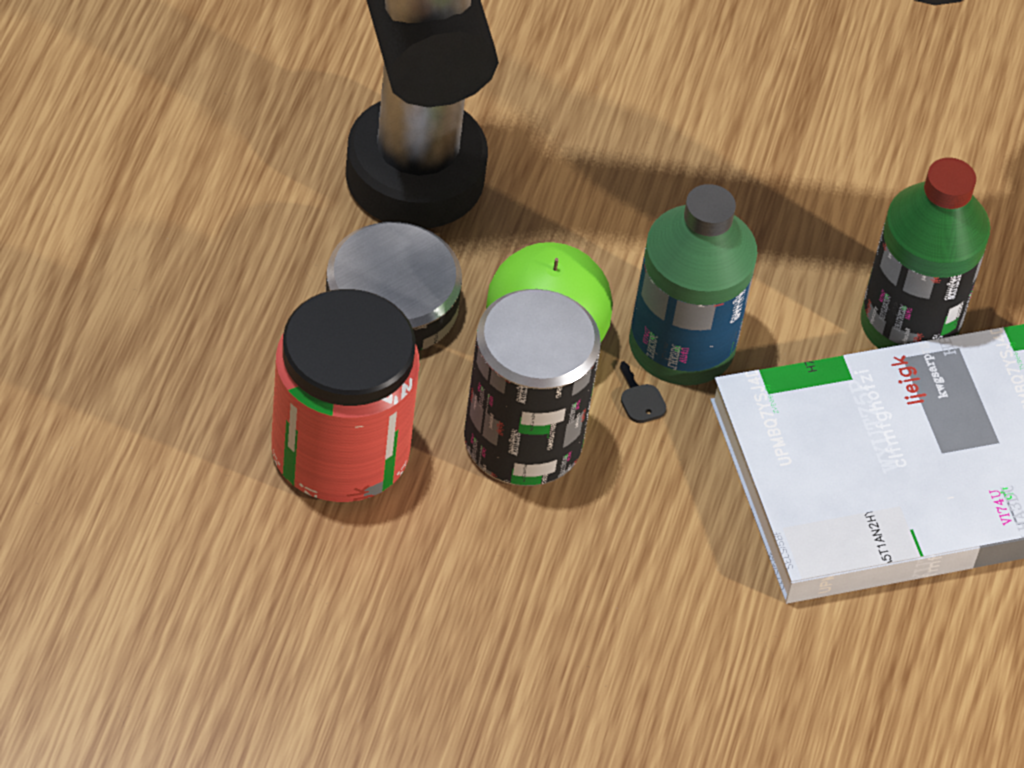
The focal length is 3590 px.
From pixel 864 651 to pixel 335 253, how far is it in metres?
0.416

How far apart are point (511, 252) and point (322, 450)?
0.792 feet

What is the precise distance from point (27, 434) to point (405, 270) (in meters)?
0.257

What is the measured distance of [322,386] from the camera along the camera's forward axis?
2095 millimetres

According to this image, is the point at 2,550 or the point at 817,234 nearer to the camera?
the point at 2,550

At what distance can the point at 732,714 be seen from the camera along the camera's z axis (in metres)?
2.119

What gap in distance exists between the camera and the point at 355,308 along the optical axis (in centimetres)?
213.0

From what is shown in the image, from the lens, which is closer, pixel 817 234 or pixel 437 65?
pixel 437 65

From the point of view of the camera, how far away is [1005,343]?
2272 millimetres

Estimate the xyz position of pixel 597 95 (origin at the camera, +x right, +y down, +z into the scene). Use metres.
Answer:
(0.057, -0.193, 2.396)

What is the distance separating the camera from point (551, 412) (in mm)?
2139

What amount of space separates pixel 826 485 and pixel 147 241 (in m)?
0.462

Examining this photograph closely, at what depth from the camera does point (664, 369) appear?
7.385 feet

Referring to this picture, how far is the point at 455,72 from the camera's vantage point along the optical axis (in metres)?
2.204

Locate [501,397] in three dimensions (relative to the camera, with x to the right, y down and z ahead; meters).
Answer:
(-0.006, 0.008, 2.135)

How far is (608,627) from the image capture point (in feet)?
7.046
